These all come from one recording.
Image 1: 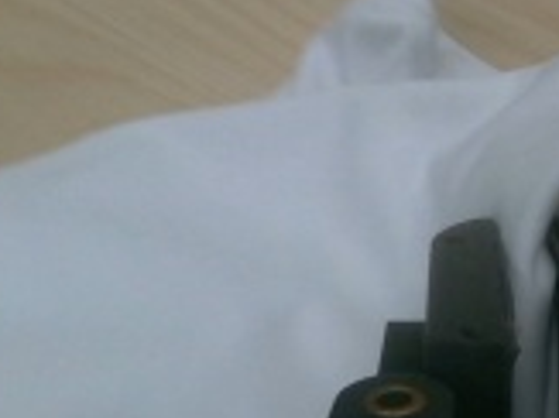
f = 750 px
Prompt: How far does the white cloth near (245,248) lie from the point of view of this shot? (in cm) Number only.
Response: 14.9

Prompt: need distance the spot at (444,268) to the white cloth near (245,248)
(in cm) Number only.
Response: 6.6

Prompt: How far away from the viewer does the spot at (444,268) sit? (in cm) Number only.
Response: 8.9

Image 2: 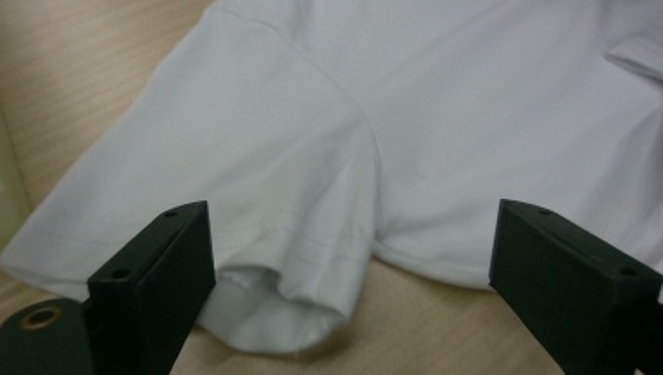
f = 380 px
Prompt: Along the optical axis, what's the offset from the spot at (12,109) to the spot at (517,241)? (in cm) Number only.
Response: -7.5

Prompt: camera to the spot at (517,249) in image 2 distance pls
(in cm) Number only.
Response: 8.4

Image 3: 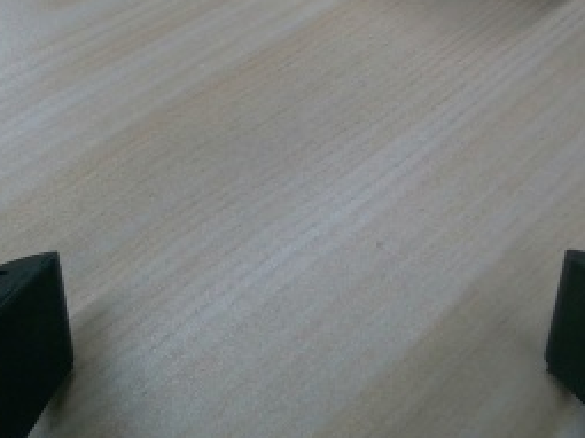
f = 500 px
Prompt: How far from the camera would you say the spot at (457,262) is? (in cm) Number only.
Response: 11.4

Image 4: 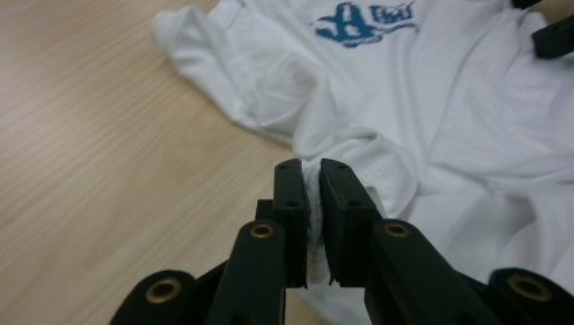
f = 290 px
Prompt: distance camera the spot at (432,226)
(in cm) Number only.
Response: 13.4

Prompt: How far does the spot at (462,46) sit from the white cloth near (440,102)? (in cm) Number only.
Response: 6.3

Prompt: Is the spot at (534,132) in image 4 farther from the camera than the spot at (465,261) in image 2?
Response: yep

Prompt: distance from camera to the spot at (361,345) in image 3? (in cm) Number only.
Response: 10.4

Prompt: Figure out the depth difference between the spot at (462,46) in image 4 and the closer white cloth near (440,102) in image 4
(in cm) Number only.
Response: 2.8

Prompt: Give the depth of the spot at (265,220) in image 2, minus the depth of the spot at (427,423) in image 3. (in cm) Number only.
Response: 3.4

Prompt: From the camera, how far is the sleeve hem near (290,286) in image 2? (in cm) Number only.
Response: 11.5

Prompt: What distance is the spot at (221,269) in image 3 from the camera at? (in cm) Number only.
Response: 11.0

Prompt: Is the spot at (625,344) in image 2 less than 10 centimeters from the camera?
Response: yep

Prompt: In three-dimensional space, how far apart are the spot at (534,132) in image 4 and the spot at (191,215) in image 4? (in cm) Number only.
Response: 19.7

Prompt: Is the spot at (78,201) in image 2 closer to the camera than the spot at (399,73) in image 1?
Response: yep

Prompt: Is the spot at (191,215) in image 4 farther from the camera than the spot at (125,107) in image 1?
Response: nope

